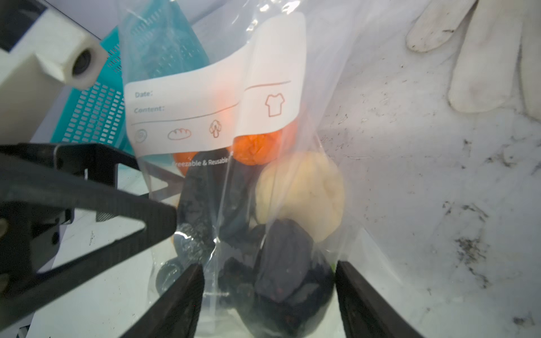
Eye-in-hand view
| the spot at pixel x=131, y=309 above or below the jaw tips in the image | below |
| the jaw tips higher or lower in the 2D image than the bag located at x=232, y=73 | lower |
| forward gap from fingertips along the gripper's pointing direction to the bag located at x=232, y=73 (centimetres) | 7.6 |
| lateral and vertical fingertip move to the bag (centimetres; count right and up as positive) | (-2.1, +8.1) |
